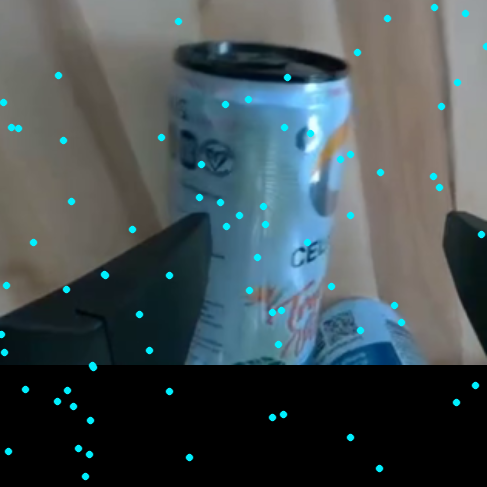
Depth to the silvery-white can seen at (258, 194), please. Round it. The camera is 12 cm from the silvery-white can seen at (258, 194).
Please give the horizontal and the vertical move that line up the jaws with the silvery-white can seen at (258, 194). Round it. The move is 2 cm left and 0 cm up.
